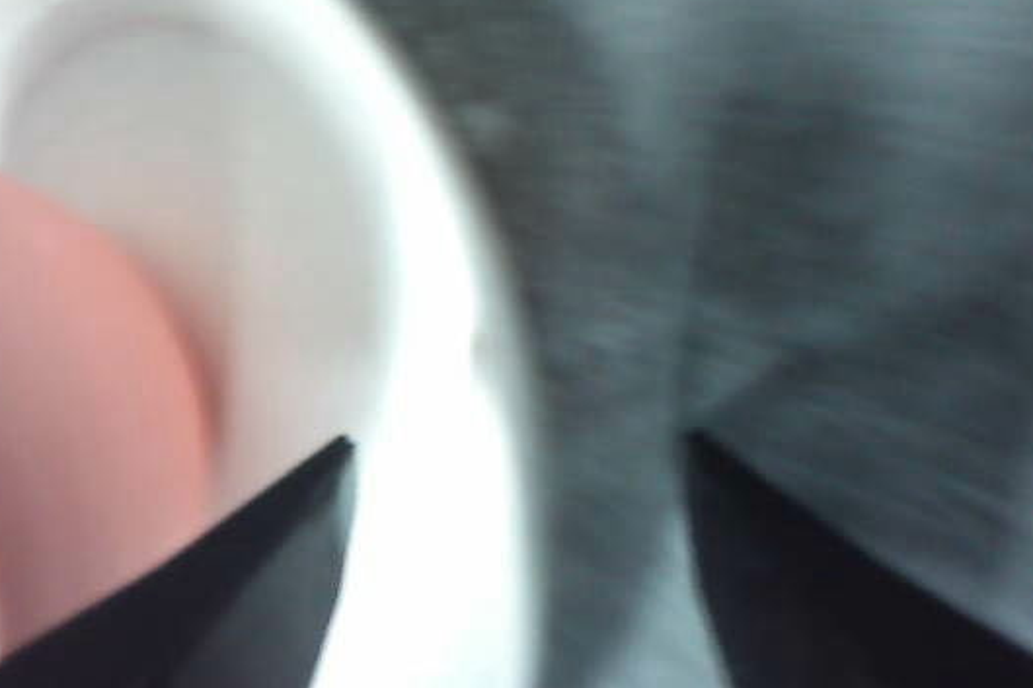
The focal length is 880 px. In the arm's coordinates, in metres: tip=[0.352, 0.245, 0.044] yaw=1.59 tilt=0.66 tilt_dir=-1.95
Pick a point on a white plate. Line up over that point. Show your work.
White plate: at (108, 36)
Spot straight below the gripper: (554, 448)
Offset right in the image ≈ -0.092 m
Offset up in the image ≈ 0.063 m
Image right, in the arm's axes = (cos(yaw), sin(yaw)) = (cos(1.59), sin(1.59)) = (-0.019, 1.000)
Image up, in the arm's axes = (-sin(yaw), cos(yaw)) = (-1.000, -0.019)
Move = offset right * image right + offset up * image up = -0.092 * (-0.019, 1.000) + 0.063 * (-1.000, -0.019) = (-0.061, -0.093) m
New position = tip + move = (0.352, 0.245) + (-0.061, -0.093) = (0.291, 0.152) m
Length of the move = sqrt((-0.061)^2 + (-0.093)^2) = 0.111 m
Lined up before the move (within 0.02 m)? 0.111 >= 0.02, so no
